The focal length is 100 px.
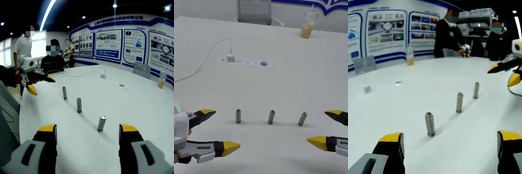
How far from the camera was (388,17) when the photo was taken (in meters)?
1.579

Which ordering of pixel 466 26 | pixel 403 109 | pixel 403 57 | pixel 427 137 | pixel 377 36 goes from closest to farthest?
pixel 427 137 < pixel 403 109 < pixel 377 36 < pixel 403 57 < pixel 466 26

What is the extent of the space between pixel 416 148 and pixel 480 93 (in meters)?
0.307

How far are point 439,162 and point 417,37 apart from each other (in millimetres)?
2508

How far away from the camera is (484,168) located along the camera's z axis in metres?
0.109

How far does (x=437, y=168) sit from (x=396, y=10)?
2.501m

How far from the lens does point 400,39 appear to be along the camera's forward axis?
195.3 cm

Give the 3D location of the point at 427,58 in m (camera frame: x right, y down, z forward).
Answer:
(-0.199, -0.760, 2.582)

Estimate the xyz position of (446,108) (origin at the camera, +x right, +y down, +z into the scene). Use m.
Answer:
(0.034, 0.063, 0.286)

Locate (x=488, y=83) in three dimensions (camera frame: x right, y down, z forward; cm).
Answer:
(26.9, -1.7, 45.1)

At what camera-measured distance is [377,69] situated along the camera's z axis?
1.841m

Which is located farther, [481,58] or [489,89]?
[481,58]

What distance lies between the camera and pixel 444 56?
1.531 metres

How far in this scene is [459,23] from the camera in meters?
2.657

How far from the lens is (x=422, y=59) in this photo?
8.178 feet

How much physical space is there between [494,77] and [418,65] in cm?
67.2

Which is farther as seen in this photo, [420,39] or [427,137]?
[420,39]

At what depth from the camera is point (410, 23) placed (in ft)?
6.356

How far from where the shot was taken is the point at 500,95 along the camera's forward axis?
33.5 centimetres

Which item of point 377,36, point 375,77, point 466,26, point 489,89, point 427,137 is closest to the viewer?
point 427,137

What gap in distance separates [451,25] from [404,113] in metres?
1.487

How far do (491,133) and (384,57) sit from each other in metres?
2.202

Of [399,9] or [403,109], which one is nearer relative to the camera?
[403,109]
